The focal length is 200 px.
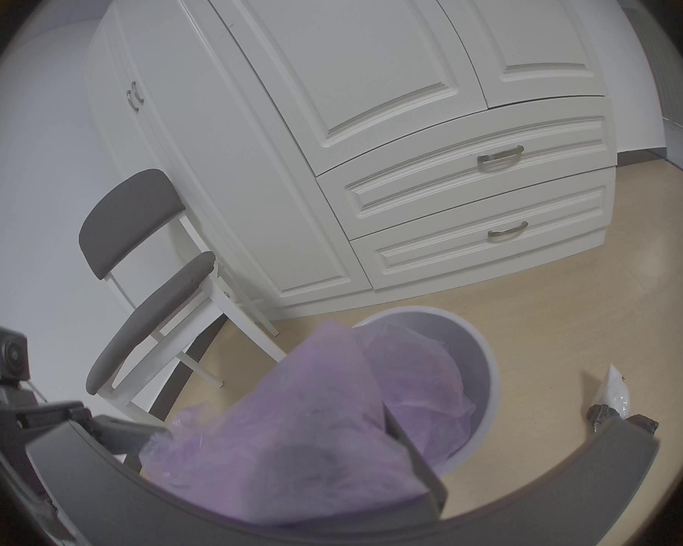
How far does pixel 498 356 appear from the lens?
13.77 inches

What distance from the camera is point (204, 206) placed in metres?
0.54

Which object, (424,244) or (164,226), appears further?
(164,226)

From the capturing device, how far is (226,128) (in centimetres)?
37.4

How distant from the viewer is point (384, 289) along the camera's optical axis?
0.61m

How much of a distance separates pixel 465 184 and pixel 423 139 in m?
0.13

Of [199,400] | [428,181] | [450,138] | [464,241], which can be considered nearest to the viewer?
[450,138]

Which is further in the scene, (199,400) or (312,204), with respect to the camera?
(199,400)

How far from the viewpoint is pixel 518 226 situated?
382 millimetres

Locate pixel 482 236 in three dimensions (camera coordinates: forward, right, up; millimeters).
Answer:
(424, 350, 90)

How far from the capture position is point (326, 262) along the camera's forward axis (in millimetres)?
584

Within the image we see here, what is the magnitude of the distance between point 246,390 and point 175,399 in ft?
1.83

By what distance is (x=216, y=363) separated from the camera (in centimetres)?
82.1

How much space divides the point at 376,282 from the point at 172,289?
0.51m

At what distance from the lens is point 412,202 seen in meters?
0.42

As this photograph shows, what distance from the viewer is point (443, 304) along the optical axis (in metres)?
0.54

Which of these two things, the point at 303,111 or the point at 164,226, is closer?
the point at 303,111

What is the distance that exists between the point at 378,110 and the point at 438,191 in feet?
0.69

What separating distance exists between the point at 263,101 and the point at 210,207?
14.26 inches

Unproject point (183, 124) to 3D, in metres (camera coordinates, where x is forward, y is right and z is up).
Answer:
(0.368, -0.440, 0.413)

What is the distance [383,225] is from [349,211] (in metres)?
0.09

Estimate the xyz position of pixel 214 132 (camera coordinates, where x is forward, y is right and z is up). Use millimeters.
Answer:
(381, -327, 360)

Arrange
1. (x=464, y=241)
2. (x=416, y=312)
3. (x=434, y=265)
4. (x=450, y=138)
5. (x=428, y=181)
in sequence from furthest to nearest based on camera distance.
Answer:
(x=434, y=265) > (x=464, y=241) > (x=428, y=181) > (x=450, y=138) > (x=416, y=312)
